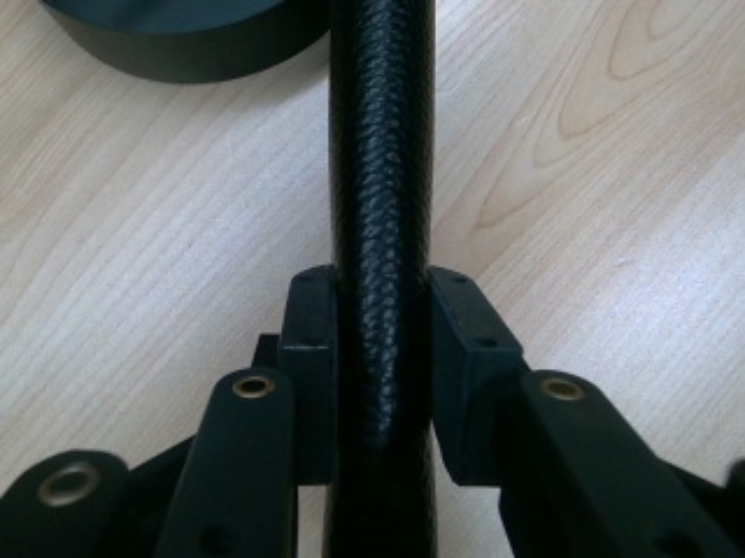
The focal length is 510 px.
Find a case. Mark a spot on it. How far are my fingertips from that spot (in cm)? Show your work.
Where the fingertips would meet: at (371, 312), depth ~ 11.4 cm
Case: at (382, 175), depth ~ 9.8 cm
Ahead = object depth - fingertip depth = 9.8 - 11.4 = -1.6 cm
Right of the fingertips ~ 0.1 cm
Down from the fingertips ~ -2.8 cm
Total distance = sqrt(ahead**2 + right**2 + down**2) = sqrt((-1.6)**2 + 0.1**2 + (-2.8)**2) = 3.2 cm
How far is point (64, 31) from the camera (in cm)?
20.6
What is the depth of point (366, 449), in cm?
8.7
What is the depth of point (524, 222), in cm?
17.9
